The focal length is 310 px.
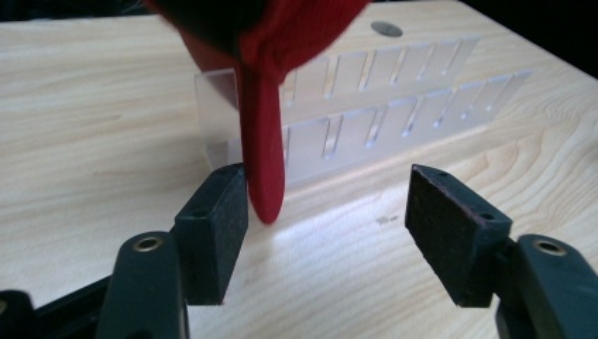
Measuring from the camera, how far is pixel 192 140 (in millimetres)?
302

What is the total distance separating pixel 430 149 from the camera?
1.089 feet

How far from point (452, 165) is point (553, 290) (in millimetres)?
293

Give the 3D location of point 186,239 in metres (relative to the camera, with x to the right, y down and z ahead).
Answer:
(-0.026, 0.016, 0.071)

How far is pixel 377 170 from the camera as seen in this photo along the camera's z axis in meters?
0.297

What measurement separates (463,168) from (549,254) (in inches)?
11.26

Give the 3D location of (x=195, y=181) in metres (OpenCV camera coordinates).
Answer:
(-0.090, 0.010, 0.266)

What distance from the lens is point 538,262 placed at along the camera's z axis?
0.061 metres

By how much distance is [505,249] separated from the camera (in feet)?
0.236

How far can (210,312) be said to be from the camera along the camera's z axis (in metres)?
0.192

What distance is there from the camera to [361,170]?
0.293 metres

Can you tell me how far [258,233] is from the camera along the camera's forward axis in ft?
0.767
